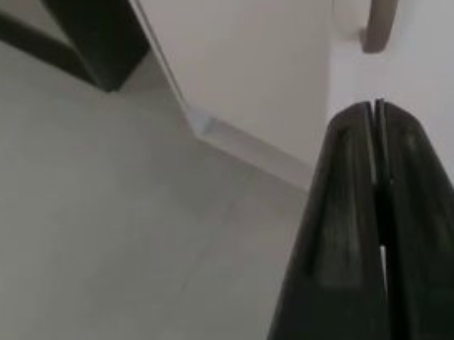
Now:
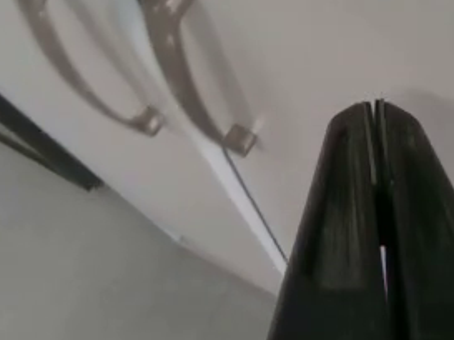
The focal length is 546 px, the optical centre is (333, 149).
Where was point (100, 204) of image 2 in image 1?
[124, 107]
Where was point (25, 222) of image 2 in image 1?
[50, 124]
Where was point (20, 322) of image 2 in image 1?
[52, 212]
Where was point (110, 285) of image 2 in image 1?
[138, 179]
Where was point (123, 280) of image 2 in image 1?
[150, 175]
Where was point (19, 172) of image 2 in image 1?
[41, 79]
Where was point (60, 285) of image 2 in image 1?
[89, 180]
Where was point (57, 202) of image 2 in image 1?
[81, 106]
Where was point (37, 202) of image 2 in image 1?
[61, 106]
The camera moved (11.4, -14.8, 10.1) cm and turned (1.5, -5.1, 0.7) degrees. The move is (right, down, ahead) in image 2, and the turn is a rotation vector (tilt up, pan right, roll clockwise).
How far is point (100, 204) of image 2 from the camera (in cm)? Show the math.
In image 1: (124, 107)
Lens distortion: small
Without the rotation = (124, 107) rotated by (-1.5, 5.1, -0.7) degrees = (178, 125)
Disparity in y = 125 - 204 = -79 px
Pixels from centre = 125 - 149 = -24 px
Depth = (focal length · move down - pixels from centre · move ahead) / disparity = (546 · (-14.8) - (-24) · 10.1) / (-79) = (-8080.8 - (-242.4)) / (-79) = -7838.4 / (-79) = 99.2 cm
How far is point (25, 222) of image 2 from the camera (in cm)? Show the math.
In image 1: (50, 124)
Lens distortion: small
Without the rotation = (50, 124) rotated by (-1.5, 5.1, -0.7) degrees = (109, 142)
Disparity in x = 109 - 25 = 84 px
Pixels from centre = 109 - 333 = -224 px
Depth = (focal length · move right - pixels from centre · move ahead) / disparity = (546 · 11.4 - (-224) · 10.1) / 84 = (6224.4 - (-2262.4)) / 84 = 8486.8 / 84 = 101.0 cm
